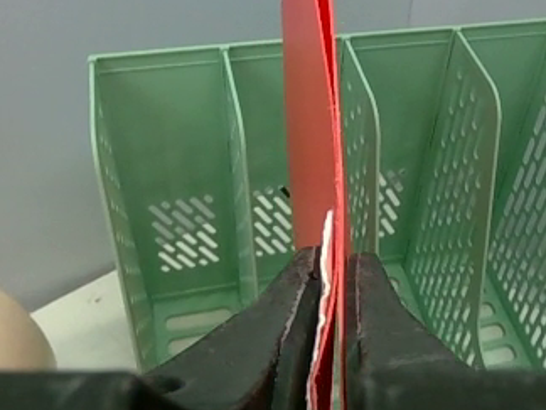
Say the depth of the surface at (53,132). 54.2 centimeters
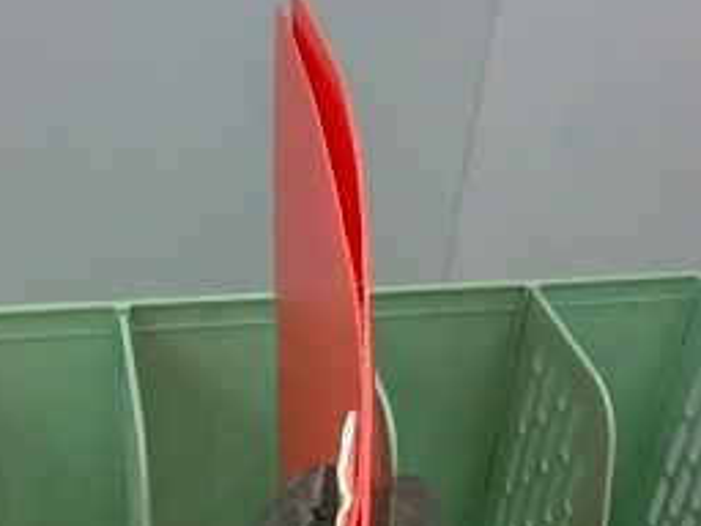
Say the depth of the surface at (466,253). 67.2 centimeters
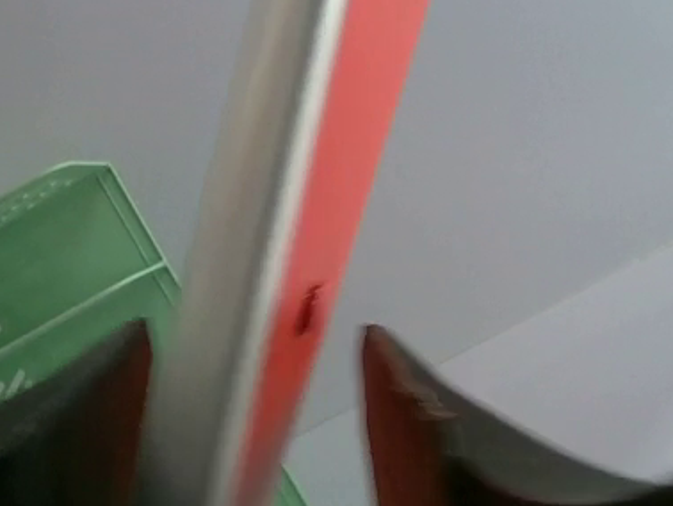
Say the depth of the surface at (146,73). 54.1 centimeters
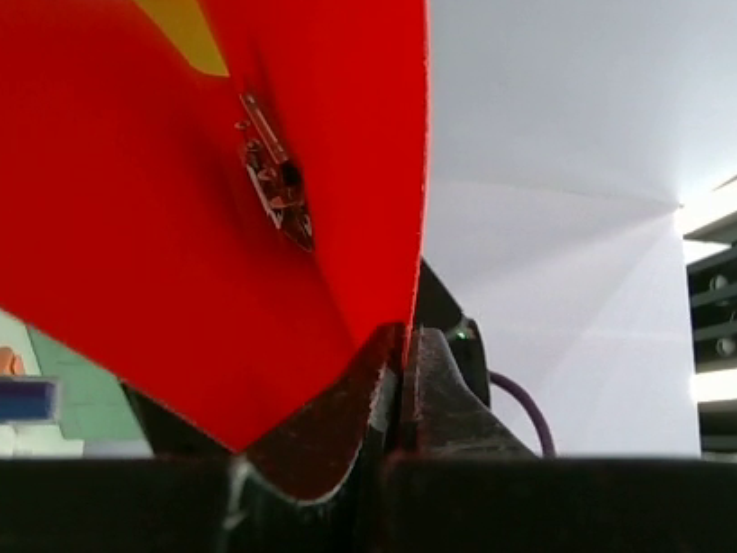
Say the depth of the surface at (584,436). 109.8 centimeters
